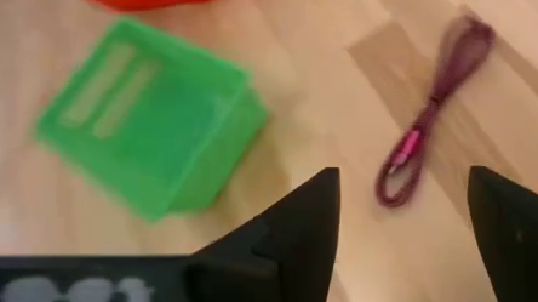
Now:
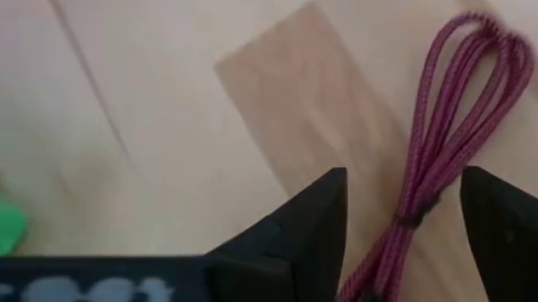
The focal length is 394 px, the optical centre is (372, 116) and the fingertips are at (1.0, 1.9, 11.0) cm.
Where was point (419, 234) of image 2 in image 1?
[441, 113]
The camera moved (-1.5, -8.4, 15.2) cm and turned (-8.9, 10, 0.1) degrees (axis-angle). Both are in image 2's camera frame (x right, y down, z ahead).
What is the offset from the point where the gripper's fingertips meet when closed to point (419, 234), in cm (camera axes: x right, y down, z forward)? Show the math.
Match in image 1: (441, 113)
Lens distortion: small
Without the rotation = (441, 113) rotated by (8.9, -10, -0.1) degrees = (372, 52)
Disparity in y = 52 - 234 = -182 px
Pixels from centre = 52 - 116 = -64 px
Depth = (focal length * move down - pixels from centre * move ahead) / disparity = (394 * (-8.4) - (-64) * 15.2) / (-182) = (-3309.6 - (-972.8)) / (-182) = -2336.8 / (-182) = 12.8 cm
Right of the camera = (x - centre x) * depth / focal length = (419 - 372) * 12.8 / 394 = 1.5 cm
Down from the camera = (y - centre y) * depth / focal length = (234 - 116) * 12.8 / 394 = 3.8 cm
From the fingertips = (right, down, depth) - fingertips = (1.5, 3.8, 12.8) - (1.0, 1.9, 11.0) = (0.5, 1.9, 1.8) cm
Between the fingers? no
